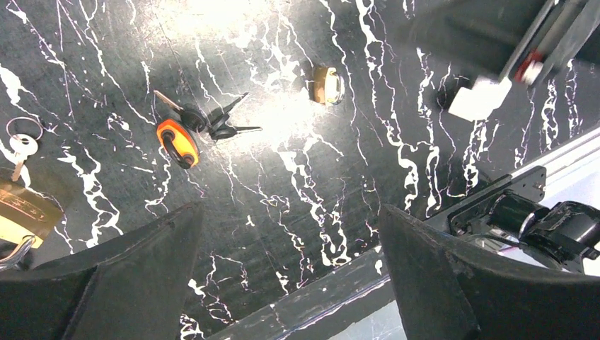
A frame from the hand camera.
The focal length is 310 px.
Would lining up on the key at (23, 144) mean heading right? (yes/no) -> No.
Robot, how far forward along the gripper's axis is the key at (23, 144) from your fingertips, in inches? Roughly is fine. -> 4
